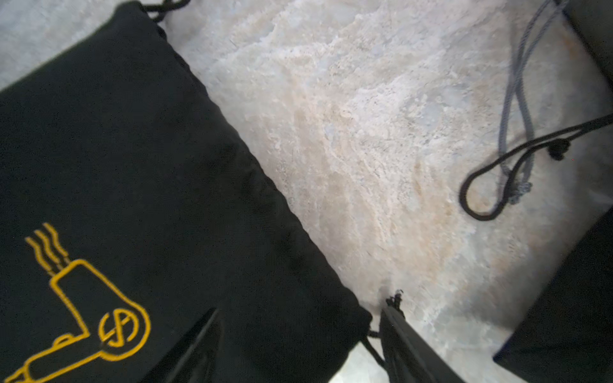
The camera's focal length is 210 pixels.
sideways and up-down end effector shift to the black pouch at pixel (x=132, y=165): 3.5 inches left, then 2.0 inches up
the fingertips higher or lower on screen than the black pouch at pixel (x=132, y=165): lower
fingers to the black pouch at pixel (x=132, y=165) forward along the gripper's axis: 1.8 inches
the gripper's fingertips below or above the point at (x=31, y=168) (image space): below
